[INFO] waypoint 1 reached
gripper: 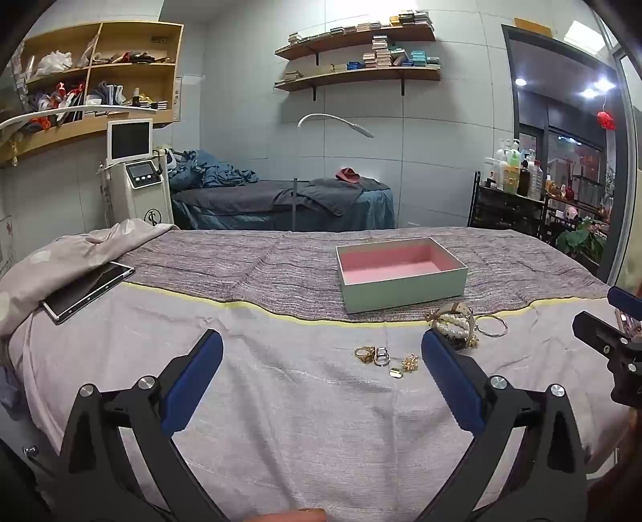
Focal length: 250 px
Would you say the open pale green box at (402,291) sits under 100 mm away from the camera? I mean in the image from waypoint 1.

nope

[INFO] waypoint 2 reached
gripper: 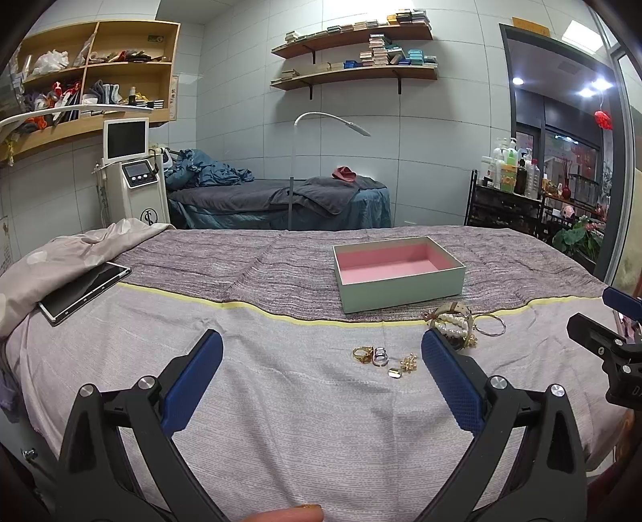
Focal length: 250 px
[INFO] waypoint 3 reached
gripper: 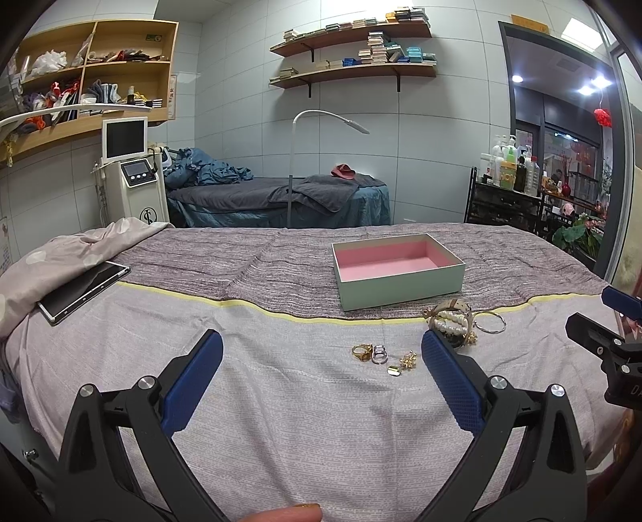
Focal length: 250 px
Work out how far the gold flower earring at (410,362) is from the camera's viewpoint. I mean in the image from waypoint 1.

about 242 mm

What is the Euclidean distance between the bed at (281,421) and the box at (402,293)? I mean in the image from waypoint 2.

about 240 mm

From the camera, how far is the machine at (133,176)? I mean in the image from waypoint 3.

about 1061 mm

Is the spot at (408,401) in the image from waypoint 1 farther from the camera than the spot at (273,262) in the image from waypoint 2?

nope

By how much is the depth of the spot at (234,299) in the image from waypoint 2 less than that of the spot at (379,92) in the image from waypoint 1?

982 mm

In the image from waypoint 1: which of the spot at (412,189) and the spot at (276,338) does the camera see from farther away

the spot at (412,189)

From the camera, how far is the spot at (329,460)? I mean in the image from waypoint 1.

about 149 mm

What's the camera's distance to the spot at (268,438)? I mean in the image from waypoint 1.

about 165 mm

